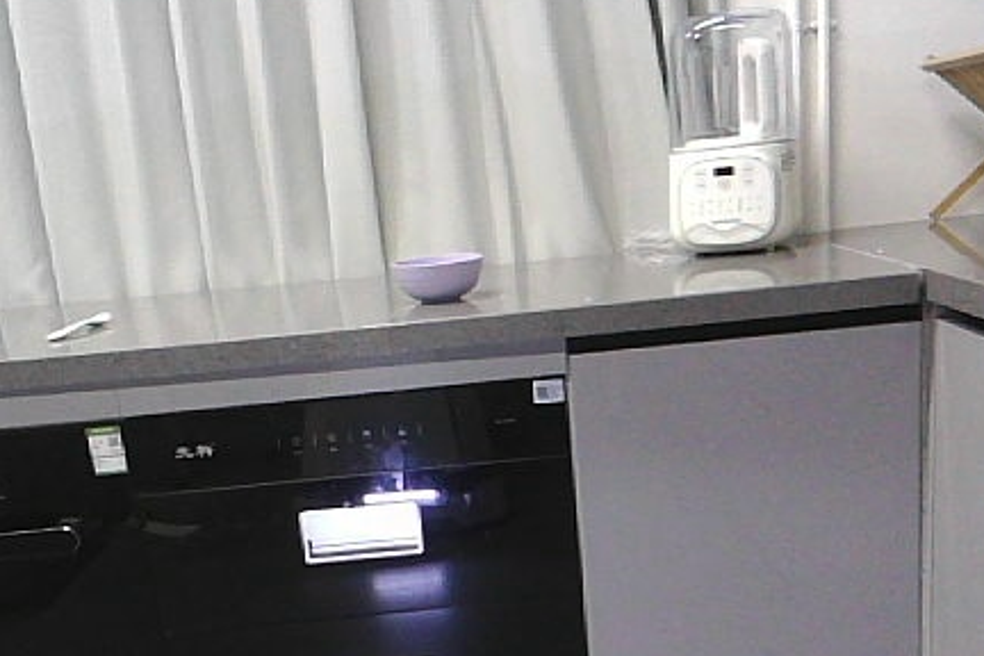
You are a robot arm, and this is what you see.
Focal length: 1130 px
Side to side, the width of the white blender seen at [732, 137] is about 0.18 m.
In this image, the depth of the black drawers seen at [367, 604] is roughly 1.51 m.
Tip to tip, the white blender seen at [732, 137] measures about 0.35 m.
